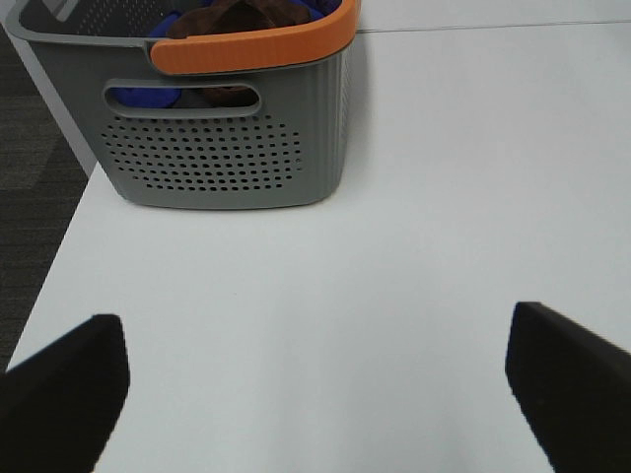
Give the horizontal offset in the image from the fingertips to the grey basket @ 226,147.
About 7.0 cm left, I think.
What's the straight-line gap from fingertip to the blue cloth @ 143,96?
Around 42.2 cm to the blue cloth @ 143,96.
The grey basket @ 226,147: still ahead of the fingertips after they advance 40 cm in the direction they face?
No
